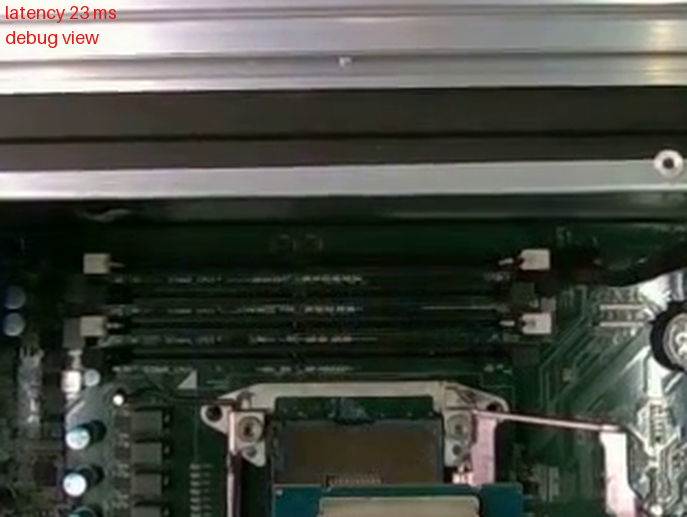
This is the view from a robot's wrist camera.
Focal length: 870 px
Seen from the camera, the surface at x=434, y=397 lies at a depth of 29.0 cm.
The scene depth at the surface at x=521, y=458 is 29.1 cm.
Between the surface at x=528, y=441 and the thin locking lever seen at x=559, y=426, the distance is 1.1 cm.
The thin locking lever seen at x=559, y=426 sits 29.0 cm from the camera.
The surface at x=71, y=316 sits 29.6 cm from the camera.
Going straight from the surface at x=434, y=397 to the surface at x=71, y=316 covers 12.6 cm.
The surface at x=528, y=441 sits 29.1 cm from the camera.
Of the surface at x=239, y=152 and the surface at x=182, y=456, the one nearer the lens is the surface at x=239, y=152.
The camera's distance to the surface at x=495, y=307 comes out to 28.9 cm.
